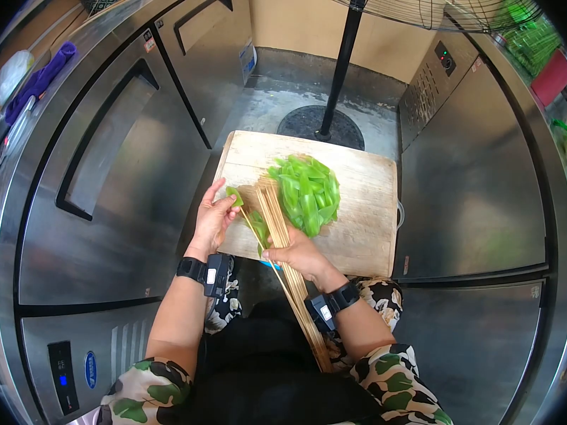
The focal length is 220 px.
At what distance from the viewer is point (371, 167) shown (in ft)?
1.85

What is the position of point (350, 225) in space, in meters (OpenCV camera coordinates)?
(0.164, 0.032, 0.519)

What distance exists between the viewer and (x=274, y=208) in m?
0.41

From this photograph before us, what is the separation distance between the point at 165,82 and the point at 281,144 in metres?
0.35

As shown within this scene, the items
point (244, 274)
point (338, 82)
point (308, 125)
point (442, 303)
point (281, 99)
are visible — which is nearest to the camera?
point (442, 303)

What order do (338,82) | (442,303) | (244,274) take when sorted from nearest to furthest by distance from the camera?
(442,303) < (338,82) < (244,274)

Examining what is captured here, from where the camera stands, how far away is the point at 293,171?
52.3 cm

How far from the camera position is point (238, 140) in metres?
0.58

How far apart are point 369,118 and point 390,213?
83.0cm

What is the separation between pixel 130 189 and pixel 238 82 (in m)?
0.69

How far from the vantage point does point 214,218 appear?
0.38m

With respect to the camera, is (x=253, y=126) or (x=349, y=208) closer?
(x=349, y=208)

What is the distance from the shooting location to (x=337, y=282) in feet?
1.11

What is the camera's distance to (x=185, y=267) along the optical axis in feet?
1.05

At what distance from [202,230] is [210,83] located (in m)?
0.53

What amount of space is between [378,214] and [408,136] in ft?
1.99

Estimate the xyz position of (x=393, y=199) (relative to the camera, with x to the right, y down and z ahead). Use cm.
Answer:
(30.4, -3.7, 54.6)

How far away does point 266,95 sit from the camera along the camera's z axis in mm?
1106

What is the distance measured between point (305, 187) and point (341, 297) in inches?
10.41

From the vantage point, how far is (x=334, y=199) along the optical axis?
519mm

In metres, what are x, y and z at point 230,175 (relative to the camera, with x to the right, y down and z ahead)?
(-0.136, -0.098, 0.551)

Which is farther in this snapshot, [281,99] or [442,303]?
[281,99]

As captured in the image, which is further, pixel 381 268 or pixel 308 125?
pixel 308 125
